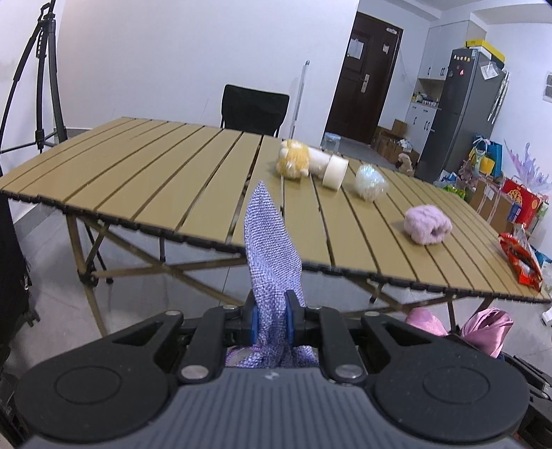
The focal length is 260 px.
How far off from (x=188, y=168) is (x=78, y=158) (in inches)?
9.26

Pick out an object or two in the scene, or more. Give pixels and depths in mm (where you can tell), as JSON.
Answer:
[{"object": "clear crumpled wrapper", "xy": [371, 180]}, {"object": "fridge", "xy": [458, 108], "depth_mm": 2148}, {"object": "dark door", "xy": [359, 76], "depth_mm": 3567}, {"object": "white roll", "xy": [332, 168], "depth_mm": 454}, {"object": "tripod", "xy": [38, 76]}, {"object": "yellow fluffy ball", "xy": [294, 159], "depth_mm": 452}]

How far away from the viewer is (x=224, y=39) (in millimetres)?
1508

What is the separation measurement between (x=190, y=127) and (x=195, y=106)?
1285 mm

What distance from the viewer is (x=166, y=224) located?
284 mm

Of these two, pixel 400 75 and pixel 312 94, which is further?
pixel 400 75

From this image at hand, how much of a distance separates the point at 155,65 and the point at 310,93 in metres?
1.194

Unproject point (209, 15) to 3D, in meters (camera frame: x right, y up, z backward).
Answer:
(-0.472, 1.502, -1.400)

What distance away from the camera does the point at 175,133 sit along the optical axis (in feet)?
1.997

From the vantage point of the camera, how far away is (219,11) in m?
1.388

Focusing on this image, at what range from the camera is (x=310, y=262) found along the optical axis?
0.284 metres

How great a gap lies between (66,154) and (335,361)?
58.3 centimetres

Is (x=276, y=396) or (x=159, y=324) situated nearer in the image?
(x=276, y=396)

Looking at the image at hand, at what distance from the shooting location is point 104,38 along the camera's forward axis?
140.1 centimetres

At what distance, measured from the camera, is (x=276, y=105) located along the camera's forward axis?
1343 mm

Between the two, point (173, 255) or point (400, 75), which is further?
point (400, 75)

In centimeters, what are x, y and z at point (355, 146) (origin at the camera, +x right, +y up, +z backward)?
(120.2, 117.5, -372.3)

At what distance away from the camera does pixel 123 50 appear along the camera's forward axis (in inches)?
58.37
